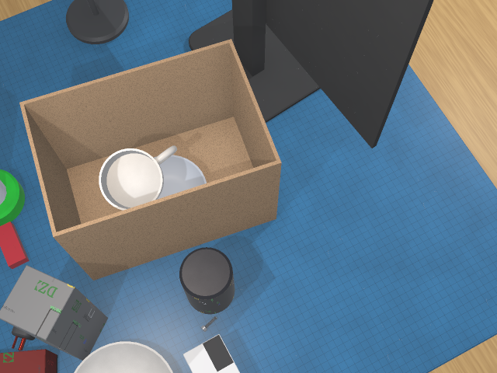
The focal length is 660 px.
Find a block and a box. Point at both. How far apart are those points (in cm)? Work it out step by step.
Block: at (12, 245), depth ≈ 102.3 cm
Box: at (53, 313), depth ≈ 79.9 cm
Gap in the image plane ≈ 14.4 cm
Depth gap = 102.3 - 79.9 = 22.4 cm
Distance = √(gap in the image plane² + depth gap²) = √(14.4² + 22.4²) = 26.6 cm
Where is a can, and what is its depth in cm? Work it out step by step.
Position in the image: (207, 280)
Opposite edges: (182, 287), (232, 274)
Apparent size = √((232 - 182)² + (287 - 274)²) = 52 px
Physical size ≈ 7.0 cm
Distance = focal length · physical size / apparent size = 660 · 7.0 / 52 = 88.8 cm
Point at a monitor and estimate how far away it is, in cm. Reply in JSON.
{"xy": [328, 47], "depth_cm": 88.6}
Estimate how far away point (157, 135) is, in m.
1.089
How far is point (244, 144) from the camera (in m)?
1.101
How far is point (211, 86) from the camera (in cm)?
100.8
